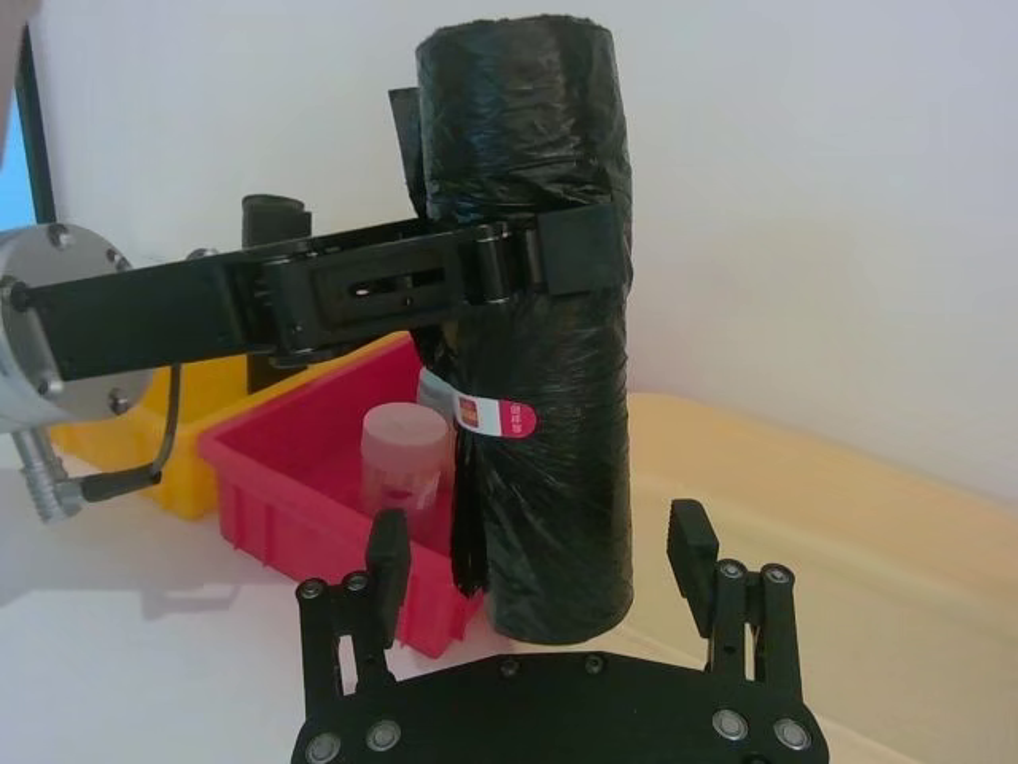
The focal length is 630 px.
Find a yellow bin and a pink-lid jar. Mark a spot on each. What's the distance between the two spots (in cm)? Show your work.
Yellow bin: at (124, 441), depth ≈ 38.3 cm
Pink-lid jar: at (404, 438), depth ≈ 36.1 cm
Gap in the image plane ≈ 17.6 cm
Depth gap = 38.3 - 36.1 = 2.2 cm
Distance = √(gap in the image plane² + depth gap²) = √(17.6² + 2.2²) = 17.7 cm
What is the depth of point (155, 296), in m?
0.147
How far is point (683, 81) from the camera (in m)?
0.446
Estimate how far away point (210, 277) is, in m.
0.146
